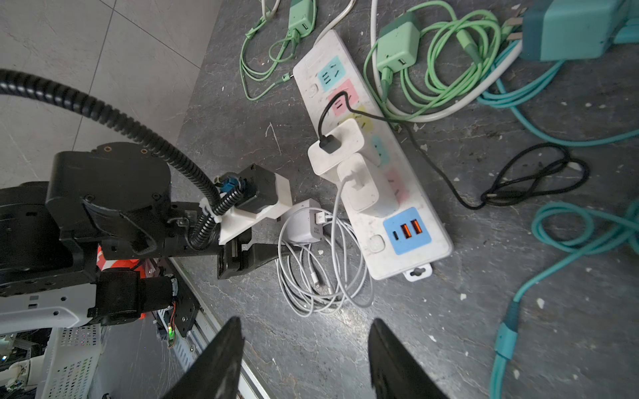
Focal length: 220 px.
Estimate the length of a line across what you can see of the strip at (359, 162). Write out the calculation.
Physical size ~ 8.4 cm
Endpoints: (327, 180), (398, 141)
Size in the image = sqrt((398 - 327)**2 + (180 - 141)**2) = 81 px
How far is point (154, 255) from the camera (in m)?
0.229
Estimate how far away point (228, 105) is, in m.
0.483
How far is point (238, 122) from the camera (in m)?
0.452
